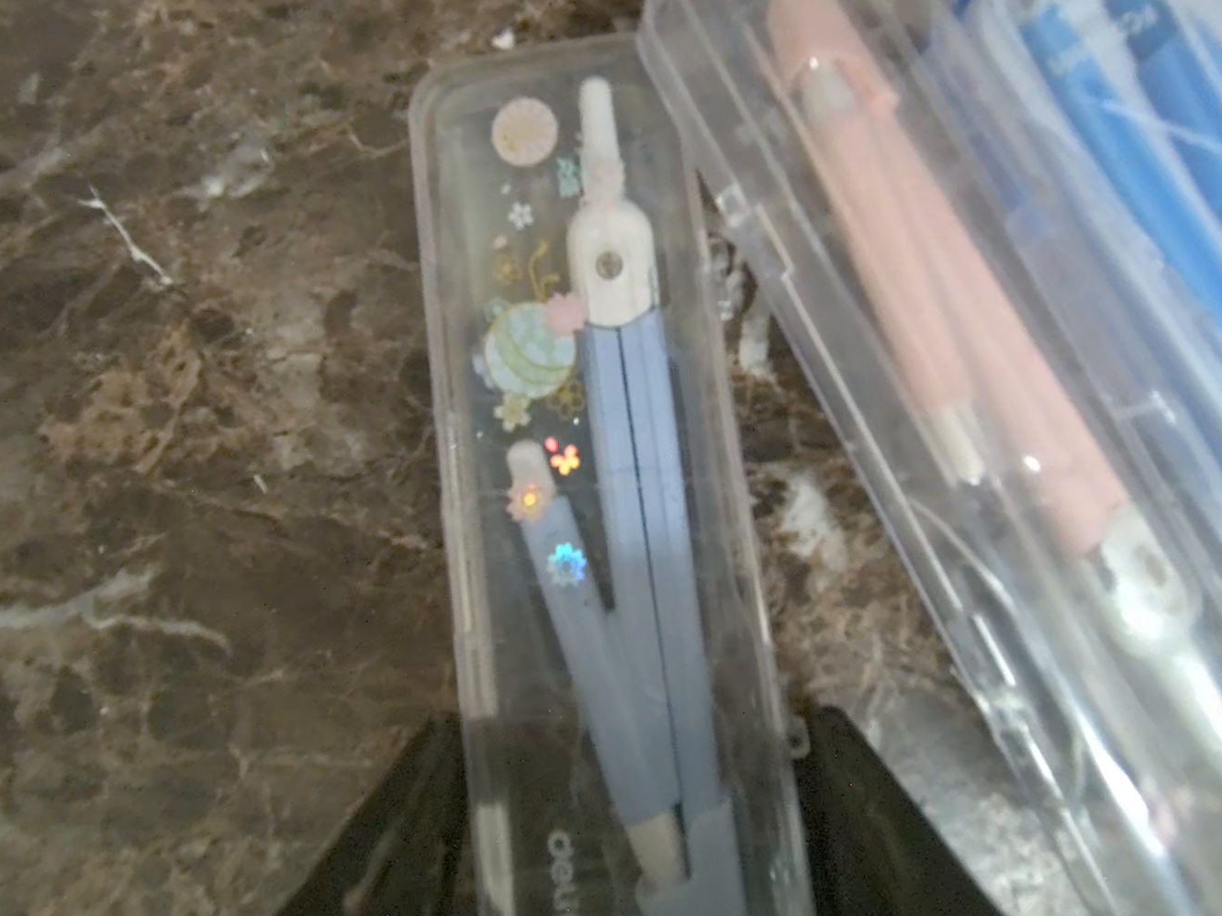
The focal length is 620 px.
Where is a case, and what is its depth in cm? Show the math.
Position in the image: (1085, 552)
Edge pixels: (871, 493), (1147, 342)
Span in the image = √((1147 - 871)² + (493 - 342)²) = 315 px
Physical span ≈ 4.6 cm
Distance = focal length × physical span / span in the image = 620 × 4.6 / 315 = 9.1 cm
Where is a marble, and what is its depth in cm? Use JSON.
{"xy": [106, 606], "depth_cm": 10.5}
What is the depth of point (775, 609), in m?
0.10
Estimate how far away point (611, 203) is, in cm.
9.5
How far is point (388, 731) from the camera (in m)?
0.10
